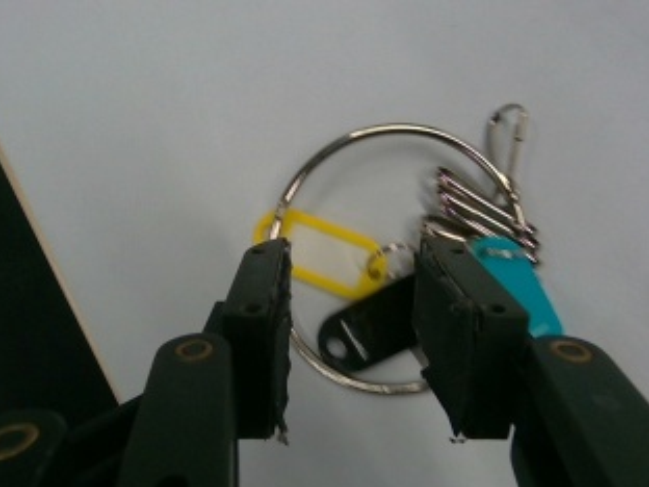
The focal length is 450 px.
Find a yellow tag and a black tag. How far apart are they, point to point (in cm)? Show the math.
Yellow tag: at (323, 250), depth ≈ 15.9 cm
Black tag: at (371, 329), depth ≈ 14.6 cm
Offset in the image plane ≈ 3.0 cm
Depth offset = 15.9 - 14.6 = 1.3 cm
Distance = √(offset in the image plane² + depth offset²) = √(3.0² + 1.3²) = 3.3 cm
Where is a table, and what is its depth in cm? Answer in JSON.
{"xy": [134, 125], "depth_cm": 17.4}
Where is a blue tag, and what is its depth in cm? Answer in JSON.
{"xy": [527, 286], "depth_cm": 13.7}
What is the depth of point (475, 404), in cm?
7.5
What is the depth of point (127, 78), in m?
0.18
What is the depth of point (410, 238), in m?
0.16
